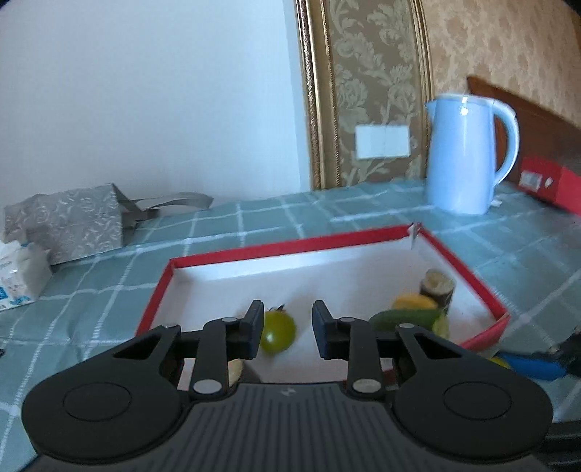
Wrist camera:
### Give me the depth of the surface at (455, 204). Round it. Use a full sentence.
Seen from the camera, the surface at (455, 204) lies at a depth of 46cm.

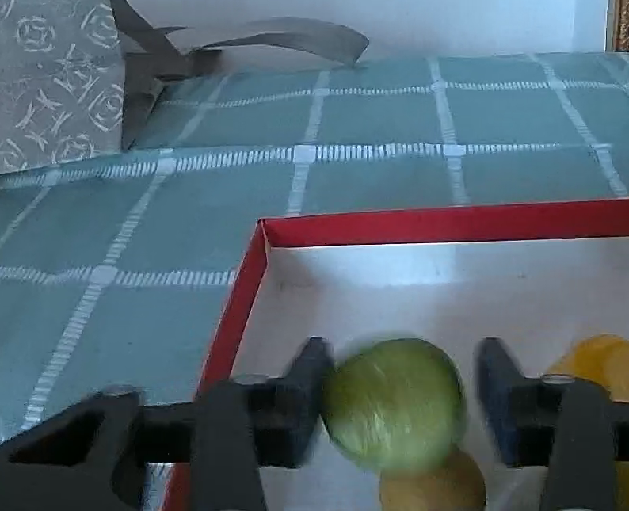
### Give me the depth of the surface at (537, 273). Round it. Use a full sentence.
Seen from the camera, the surface at (537, 273) lies at a depth of 24cm.

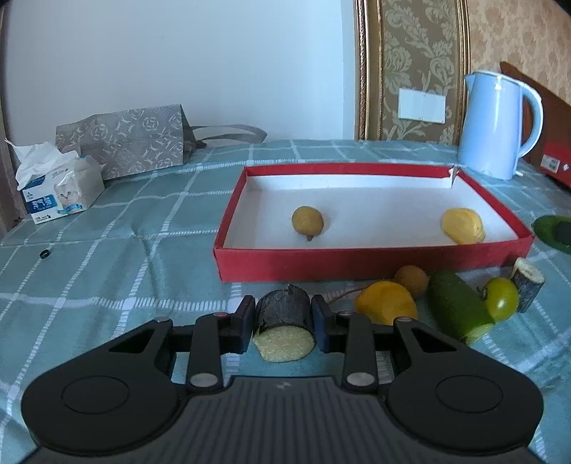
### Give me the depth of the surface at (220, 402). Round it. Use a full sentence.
Seen from the camera, the surface at (220, 402) lies at a depth of 5cm.

